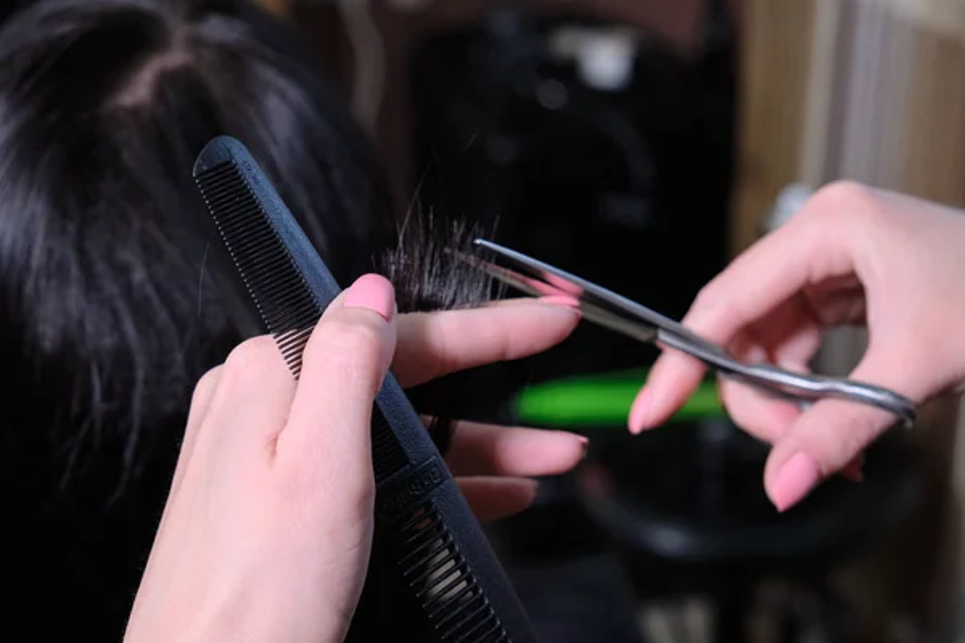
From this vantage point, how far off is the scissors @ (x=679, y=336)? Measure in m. In this image, the depth of the scissors @ (x=679, y=336) is roughly 0.472 metres.
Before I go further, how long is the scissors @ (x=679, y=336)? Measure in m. The object referred to as the scissors @ (x=679, y=336) is roughly 0.151 metres long.
